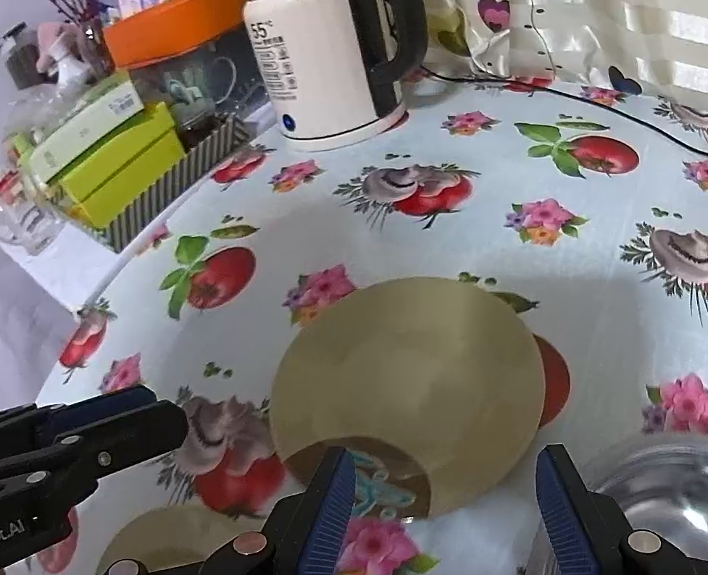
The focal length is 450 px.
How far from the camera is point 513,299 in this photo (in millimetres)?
265

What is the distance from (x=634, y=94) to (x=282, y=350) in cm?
46.1

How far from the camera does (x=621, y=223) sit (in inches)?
11.16

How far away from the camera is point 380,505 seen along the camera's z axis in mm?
187

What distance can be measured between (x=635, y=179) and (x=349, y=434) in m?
0.305

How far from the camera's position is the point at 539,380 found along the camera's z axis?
0.669 feet

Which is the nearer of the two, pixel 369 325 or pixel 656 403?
pixel 656 403

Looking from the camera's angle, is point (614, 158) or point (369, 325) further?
point (614, 158)

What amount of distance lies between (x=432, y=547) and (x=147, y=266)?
36.4cm

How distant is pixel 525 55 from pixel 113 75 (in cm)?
59.9

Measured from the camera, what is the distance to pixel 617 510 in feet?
0.240

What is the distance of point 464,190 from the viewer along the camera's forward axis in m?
0.350

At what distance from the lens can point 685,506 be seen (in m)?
0.133

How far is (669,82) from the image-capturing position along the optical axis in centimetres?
36.1

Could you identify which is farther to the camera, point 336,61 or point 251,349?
point 336,61

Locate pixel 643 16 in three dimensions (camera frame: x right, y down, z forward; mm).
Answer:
(265, -286, 315)

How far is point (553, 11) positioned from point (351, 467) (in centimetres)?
47.3

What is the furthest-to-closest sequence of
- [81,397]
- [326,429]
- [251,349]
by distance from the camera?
[81,397] → [251,349] → [326,429]

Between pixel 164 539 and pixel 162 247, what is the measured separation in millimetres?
294

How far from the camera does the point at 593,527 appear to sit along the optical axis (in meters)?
0.069

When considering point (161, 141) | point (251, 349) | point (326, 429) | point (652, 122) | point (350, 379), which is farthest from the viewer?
point (161, 141)

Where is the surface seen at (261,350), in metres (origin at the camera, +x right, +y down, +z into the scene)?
(-0.064, 0.041, 0.297)

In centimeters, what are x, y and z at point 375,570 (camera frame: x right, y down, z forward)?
(0.5, 13.4, 18.3)
